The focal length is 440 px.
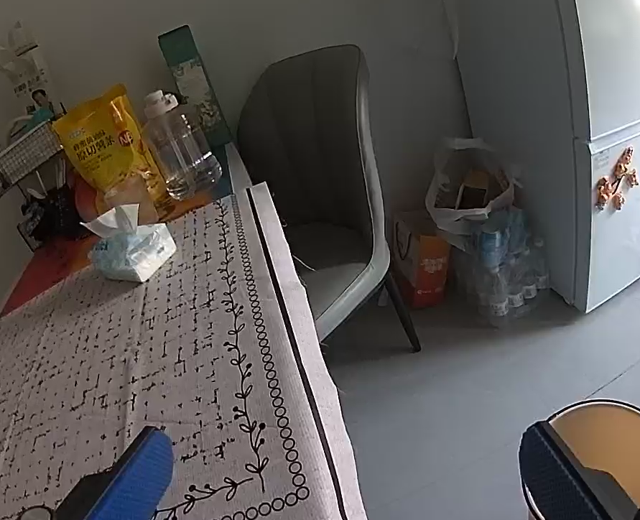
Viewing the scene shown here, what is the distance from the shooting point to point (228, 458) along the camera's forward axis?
331 mm

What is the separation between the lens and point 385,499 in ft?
3.094

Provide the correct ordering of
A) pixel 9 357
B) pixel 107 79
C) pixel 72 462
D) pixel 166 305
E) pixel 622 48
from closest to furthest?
pixel 72 462 → pixel 166 305 → pixel 9 357 → pixel 622 48 → pixel 107 79

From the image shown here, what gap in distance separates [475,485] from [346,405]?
0.447m

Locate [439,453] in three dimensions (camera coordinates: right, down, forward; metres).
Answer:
(0.297, 0.481, 1.000)

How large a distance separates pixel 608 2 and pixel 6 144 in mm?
1552

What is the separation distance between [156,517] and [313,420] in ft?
0.517

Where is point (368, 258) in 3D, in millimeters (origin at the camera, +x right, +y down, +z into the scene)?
(112, -4, 1014)

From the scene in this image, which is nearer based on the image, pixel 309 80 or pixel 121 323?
pixel 121 323

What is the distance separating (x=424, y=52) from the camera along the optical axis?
1.222m

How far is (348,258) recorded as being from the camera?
1036 mm

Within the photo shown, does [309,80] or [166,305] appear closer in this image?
[166,305]

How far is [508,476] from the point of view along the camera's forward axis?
0.880m

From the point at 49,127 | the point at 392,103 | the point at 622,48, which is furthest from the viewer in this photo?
the point at 392,103

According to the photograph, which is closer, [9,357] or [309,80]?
[9,357]

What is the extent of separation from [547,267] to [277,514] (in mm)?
1227

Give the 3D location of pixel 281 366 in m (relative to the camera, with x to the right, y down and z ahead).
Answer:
(-0.036, 0.098, 0.399)

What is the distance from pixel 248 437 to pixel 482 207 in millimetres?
1044

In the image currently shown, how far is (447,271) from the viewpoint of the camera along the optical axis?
4.494 ft

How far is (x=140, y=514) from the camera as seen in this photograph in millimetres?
84

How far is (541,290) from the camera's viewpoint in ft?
4.187

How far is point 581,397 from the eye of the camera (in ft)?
3.181

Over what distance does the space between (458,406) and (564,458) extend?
1.115 metres
